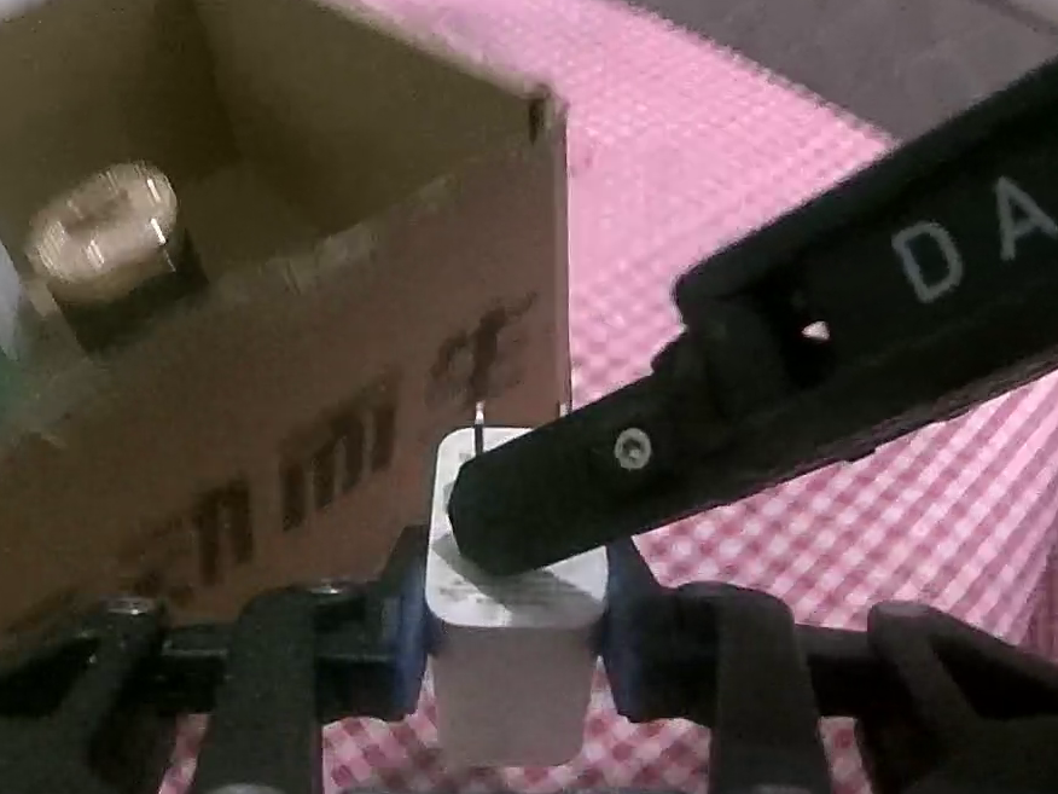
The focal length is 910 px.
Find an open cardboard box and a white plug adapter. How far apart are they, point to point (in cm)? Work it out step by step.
Open cardboard box: pixel (313, 285), depth: about 15.9 cm
White plug adapter: pixel (512, 648), depth: about 11.3 cm
Difference across the image: about 6.1 cm
Depth difference = 15.9 - 11.3 = 4.6 cm
Straight-line distance = sqrt(difference across the image^2 + depth difference^2) = sqrt(6.1^2 + 4.6^2) = 7.6 cm
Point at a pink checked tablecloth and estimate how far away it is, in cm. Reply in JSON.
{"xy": [667, 206], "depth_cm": 32.2}
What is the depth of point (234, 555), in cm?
17.9
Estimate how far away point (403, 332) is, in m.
0.181
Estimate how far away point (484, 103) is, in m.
0.191
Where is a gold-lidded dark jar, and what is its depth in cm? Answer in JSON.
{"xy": [114, 249], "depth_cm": 27.0}
